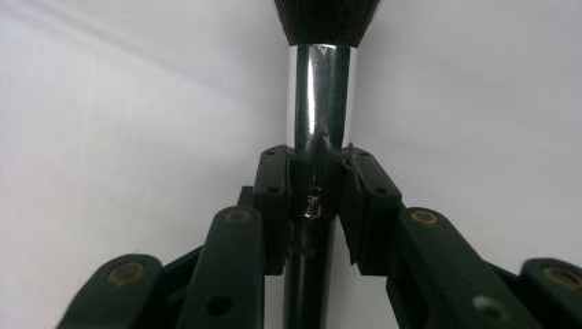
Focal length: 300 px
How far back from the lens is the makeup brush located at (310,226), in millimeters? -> About 85 mm from the camera.
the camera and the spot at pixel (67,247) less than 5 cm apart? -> Nope.
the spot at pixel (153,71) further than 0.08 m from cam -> Yep.
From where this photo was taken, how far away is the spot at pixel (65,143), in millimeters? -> It's roughly 125 mm from the lens.
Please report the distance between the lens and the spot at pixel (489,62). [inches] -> I'd estimate 4.5 in.
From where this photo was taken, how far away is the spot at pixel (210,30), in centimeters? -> Around 11.5 cm.
